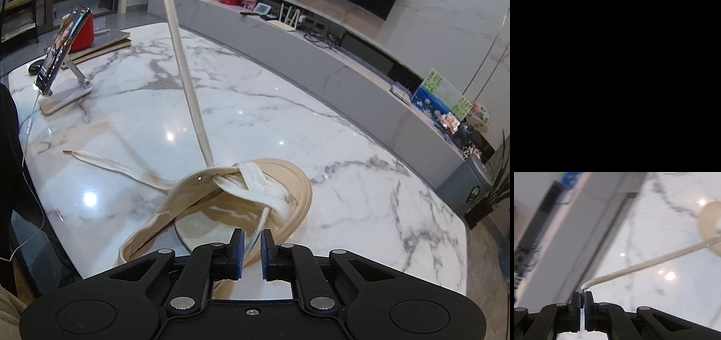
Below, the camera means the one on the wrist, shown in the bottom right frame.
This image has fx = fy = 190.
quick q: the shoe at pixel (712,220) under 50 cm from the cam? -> Yep
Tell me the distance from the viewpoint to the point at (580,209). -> 155.5 cm
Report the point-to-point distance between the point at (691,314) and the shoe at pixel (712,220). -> 18.8 cm
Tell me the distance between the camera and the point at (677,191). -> 51.7 cm
